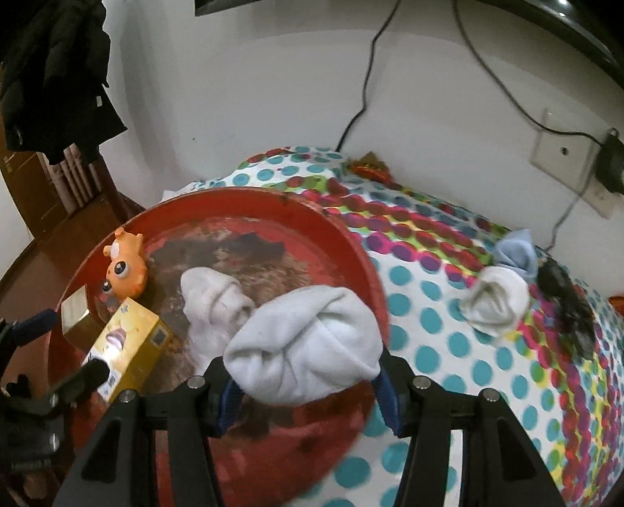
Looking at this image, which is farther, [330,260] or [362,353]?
[330,260]

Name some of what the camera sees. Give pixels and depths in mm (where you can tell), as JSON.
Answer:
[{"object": "charger", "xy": [610, 165]}, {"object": "orange toy", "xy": [126, 270]}, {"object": "gold box", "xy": [74, 314]}, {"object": "dark sock", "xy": [570, 308]}, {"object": "light blue sock", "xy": [517, 252], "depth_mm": 174}, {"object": "round red tray", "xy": [369, 272]}]

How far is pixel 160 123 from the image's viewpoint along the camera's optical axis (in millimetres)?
626

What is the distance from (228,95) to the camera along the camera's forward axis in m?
0.42

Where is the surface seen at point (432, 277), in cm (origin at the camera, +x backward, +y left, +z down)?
(-21.9, -11.7, 2.2)

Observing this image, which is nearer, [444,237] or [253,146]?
[444,237]

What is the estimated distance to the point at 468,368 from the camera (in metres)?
0.15

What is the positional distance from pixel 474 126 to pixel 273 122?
0.34m

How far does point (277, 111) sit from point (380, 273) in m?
0.35

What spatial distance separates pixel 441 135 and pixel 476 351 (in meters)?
0.26

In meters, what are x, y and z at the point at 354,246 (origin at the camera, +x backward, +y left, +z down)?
(-0.203, -0.035, -0.006)

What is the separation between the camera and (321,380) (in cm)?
7.9

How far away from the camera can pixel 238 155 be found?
0.53 meters

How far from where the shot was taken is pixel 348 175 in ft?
1.17

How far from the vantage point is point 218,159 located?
1.889 feet

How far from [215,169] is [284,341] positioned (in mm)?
646

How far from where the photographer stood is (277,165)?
0.34m

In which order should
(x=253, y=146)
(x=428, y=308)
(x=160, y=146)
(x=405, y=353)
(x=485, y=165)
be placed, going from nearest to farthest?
(x=405, y=353), (x=428, y=308), (x=485, y=165), (x=253, y=146), (x=160, y=146)
